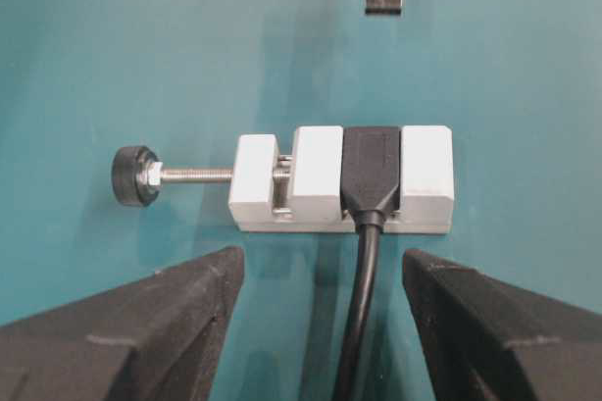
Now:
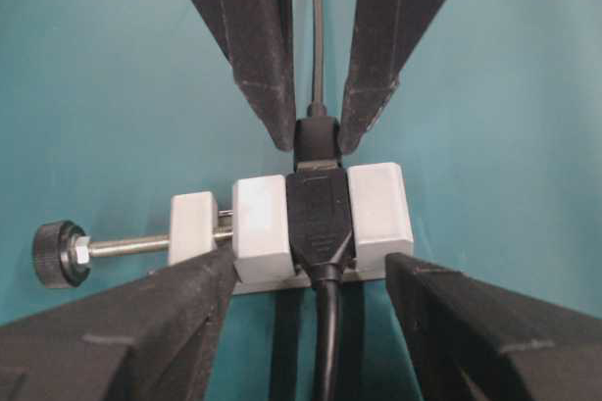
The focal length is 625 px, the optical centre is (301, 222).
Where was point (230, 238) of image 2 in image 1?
[287, 179]
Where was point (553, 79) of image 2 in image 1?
[587, 43]
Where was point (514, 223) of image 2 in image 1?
[550, 171]
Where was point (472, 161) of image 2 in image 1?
[510, 115]
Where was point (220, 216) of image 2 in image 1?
[279, 159]
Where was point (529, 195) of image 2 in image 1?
[565, 147]
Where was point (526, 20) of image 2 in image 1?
out of view
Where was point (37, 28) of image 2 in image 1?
out of view
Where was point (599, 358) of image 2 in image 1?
on the gripper
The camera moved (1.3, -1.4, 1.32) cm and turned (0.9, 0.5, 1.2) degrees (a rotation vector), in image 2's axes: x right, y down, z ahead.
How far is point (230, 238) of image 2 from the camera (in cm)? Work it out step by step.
Same point in image 1: (287, 179)
Lens distortion: small
Without the rotation = (287, 179) rotated by (-0.9, -0.5, -1.2) degrees = (281, 189)
Disparity in x = 281 - 230 = 51 px
Pixels from centre = 281 - 301 = -20 px
Depth = (focal length * move right - pixels from centre * move ahead) / disparity = (625 * 1.3 - (-20) * 1.32) / 51 = (812.5 - (-26.4)) / 51 = 838.9 / 51 = 16.4 cm
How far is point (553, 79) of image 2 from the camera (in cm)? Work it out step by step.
Same point in image 1: (587, 43)
Lens distortion: small
Without the rotation = (587, 43) rotated by (-0.9, -0.5, -1.2) degrees = (576, 48)
Disparity in y = 48 - 79 = -31 px
Pixels from centre = 48 - 222 = -174 px
Depth = (focal length * move down - pixels from centre * move ahead) / disparity = (625 * (-1.4) - (-174) * 1.32) / (-31) = (-875 - (-229.68)) / (-31) = -645.32 / (-31) = 20.8 cm
